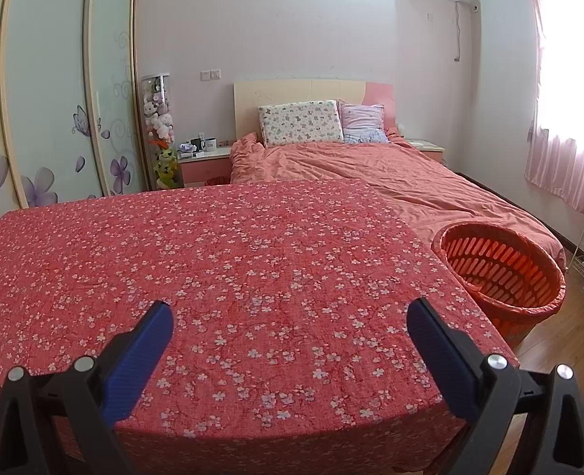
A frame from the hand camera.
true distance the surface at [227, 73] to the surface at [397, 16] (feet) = 5.7
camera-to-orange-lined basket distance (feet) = 1.6
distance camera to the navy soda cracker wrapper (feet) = not visible
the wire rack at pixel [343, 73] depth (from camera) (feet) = not found
